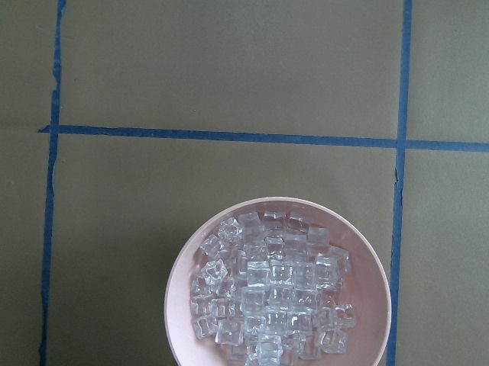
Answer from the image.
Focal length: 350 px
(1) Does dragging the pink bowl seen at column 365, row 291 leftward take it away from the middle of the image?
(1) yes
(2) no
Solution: (2) no
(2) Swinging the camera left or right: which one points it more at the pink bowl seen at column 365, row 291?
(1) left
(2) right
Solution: (2) right
